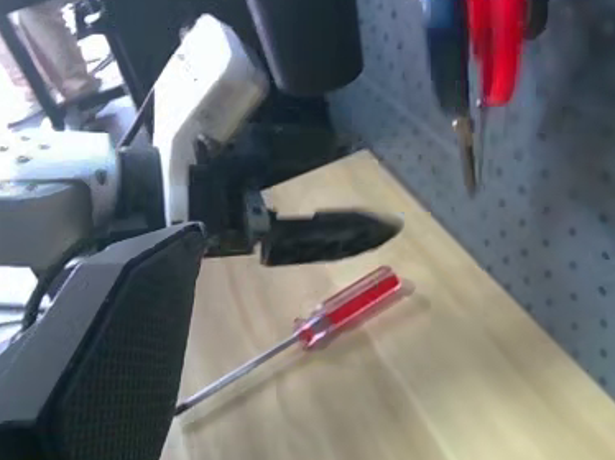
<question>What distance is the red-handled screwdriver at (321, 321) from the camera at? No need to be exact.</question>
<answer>Approx. 45 centimetres.</answer>
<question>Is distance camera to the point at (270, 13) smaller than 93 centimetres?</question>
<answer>Yes.</answer>
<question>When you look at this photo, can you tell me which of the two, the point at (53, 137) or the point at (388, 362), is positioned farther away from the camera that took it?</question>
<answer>The point at (388, 362).</answer>
